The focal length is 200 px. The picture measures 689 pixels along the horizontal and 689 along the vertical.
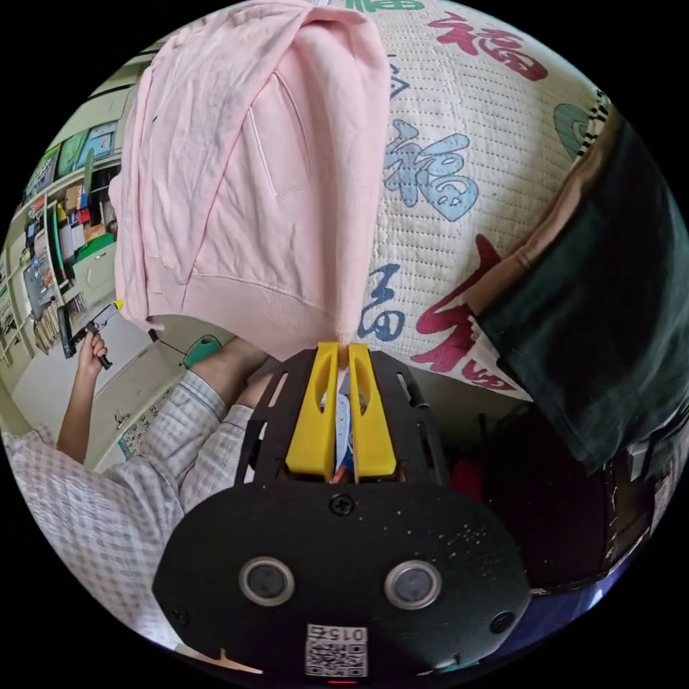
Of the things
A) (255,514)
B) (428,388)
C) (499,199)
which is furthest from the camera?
(428,388)

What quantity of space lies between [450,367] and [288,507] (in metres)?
0.292

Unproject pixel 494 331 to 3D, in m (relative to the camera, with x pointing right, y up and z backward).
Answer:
(0.146, 0.019, -0.167)

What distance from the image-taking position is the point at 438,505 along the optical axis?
1.69 inches

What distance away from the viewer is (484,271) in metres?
0.186

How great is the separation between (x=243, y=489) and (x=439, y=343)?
0.265 m

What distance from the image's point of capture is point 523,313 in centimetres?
14.7

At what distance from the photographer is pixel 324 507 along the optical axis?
4.4cm

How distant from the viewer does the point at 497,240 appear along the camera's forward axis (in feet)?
0.526

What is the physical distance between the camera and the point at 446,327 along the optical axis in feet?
0.780

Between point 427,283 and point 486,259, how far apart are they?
0.076 m

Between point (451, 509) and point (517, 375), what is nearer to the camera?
point (451, 509)

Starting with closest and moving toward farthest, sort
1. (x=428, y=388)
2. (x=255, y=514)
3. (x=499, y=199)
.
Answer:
(x=255, y=514) → (x=499, y=199) → (x=428, y=388)

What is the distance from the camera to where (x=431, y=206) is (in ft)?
0.528

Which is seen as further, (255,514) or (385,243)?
(385,243)

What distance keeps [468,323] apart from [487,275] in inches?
2.88

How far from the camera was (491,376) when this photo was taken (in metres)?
0.262

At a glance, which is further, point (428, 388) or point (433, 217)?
point (428, 388)

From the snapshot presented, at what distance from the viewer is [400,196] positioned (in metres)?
0.167

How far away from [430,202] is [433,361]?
0.208m

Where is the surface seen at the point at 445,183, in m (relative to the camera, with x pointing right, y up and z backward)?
(0.097, 0.164, -0.142)

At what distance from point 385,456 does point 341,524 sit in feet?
0.091

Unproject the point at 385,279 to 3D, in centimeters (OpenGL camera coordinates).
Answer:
(4.7, 8.6, -22.9)
